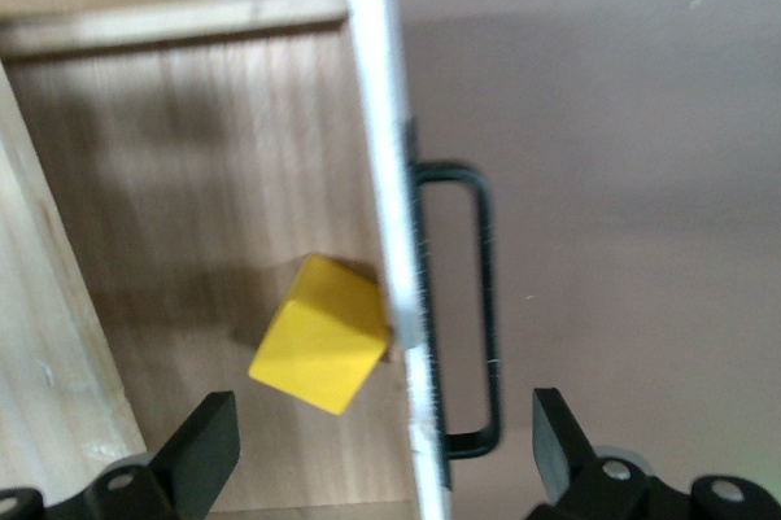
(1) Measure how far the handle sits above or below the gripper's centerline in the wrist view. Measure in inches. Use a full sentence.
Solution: From the hand camera's perspective, the handle is offset from the gripper centerline by 3.1 inches down.
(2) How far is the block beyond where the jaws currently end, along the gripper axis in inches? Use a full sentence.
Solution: For the fingertips to be even with the block, the arm must advance 2.1 inches.
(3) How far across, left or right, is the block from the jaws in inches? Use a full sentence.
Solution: Relative to the jaws, the side-to-side position of the block is 1.1 inches left.
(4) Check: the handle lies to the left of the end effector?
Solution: no
